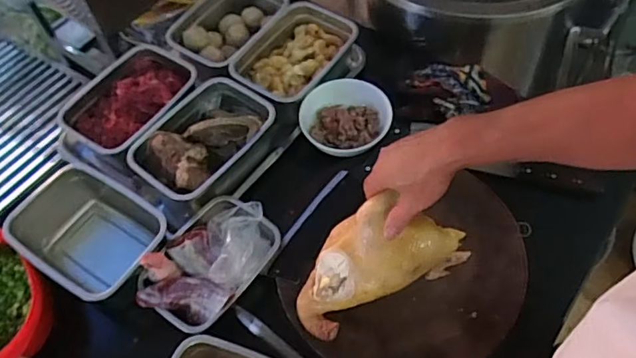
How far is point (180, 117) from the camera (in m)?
0.77
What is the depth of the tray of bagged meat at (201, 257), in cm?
71.2
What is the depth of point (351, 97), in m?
0.81
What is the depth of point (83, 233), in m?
0.71
